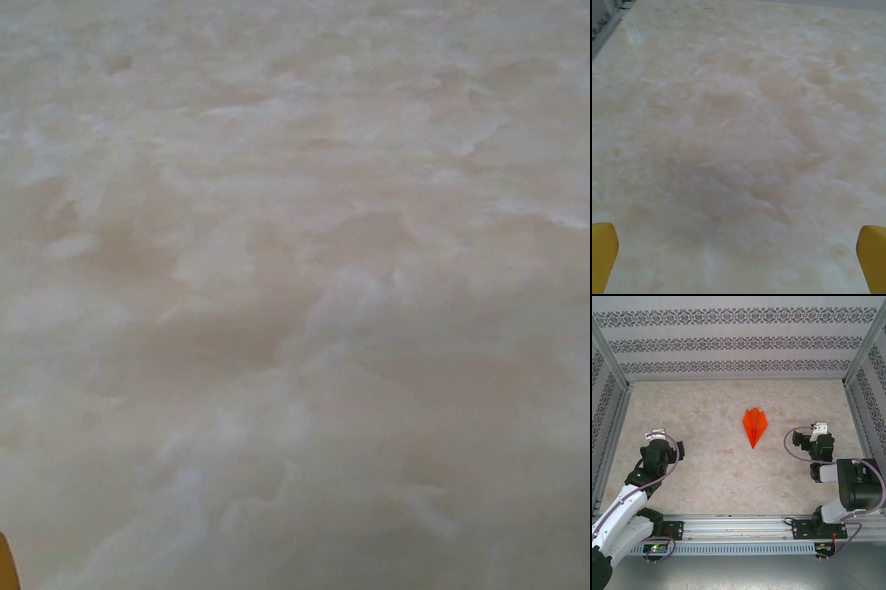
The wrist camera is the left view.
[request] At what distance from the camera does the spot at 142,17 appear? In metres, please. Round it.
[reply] Roughly 0.39 metres
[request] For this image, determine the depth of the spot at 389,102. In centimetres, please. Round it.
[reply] Roughly 31 centimetres
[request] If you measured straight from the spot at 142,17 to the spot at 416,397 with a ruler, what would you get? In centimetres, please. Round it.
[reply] Roughly 28 centimetres
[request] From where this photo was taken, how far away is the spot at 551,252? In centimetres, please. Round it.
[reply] Roughly 24 centimetres
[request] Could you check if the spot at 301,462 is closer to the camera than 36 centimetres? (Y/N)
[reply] Y
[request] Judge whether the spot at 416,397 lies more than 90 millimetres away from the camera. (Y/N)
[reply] Y
